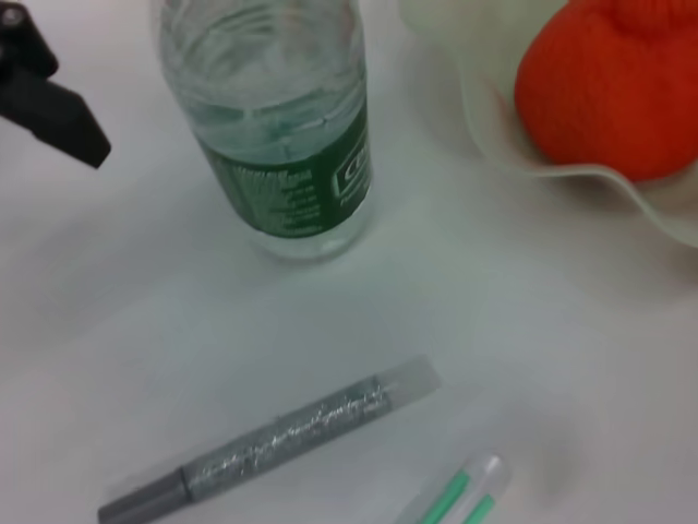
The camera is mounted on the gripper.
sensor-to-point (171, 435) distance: 251 mm
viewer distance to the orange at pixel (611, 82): 240 mm
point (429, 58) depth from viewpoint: 315 mm
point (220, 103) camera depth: 184 mm
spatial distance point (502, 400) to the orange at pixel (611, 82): 122 mm
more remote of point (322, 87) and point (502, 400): point (502, 400)
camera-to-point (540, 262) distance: 270 mm
